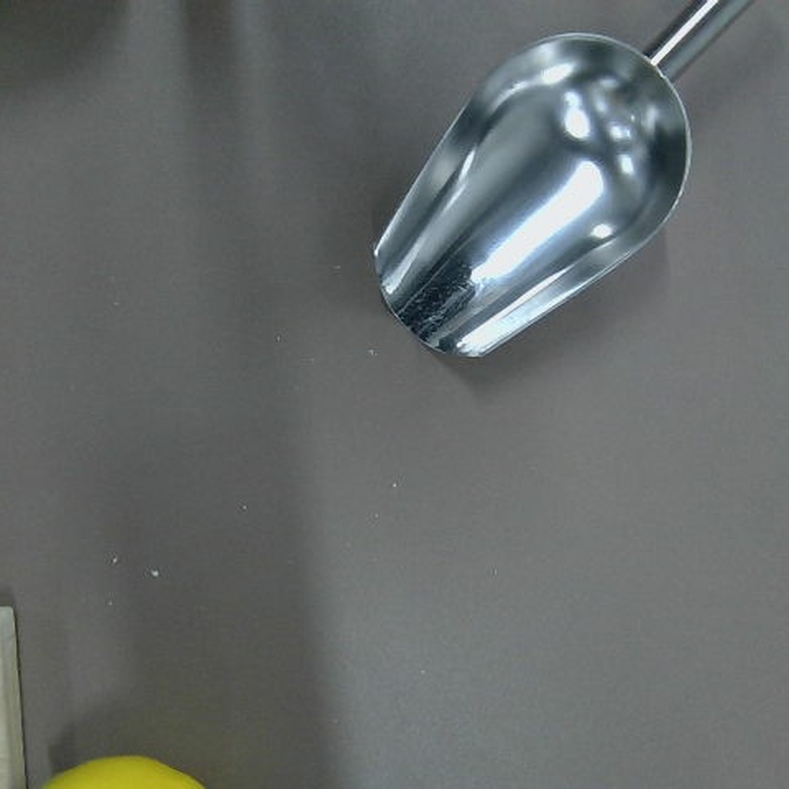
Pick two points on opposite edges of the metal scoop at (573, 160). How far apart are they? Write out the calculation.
Real span ~ 9.7 cm
Edges: (481, 87), (658, 229)
Apparent span = sqrt((658 - 481)**2 + (229 - 87)**2) = 227 px
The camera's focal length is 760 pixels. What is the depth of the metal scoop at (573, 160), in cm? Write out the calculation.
Distance from the camera = focal length * real span / apparent span = 760 * 9.7 / 227 = 32.5 cm
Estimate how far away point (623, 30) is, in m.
0.361
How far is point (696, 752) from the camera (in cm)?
35.0
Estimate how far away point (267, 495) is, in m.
0.355
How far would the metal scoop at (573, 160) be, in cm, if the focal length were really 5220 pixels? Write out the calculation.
Distance from the camera = focal length * real span / apparent span = 5220 * 9.7 / 227 = 223.1 cm
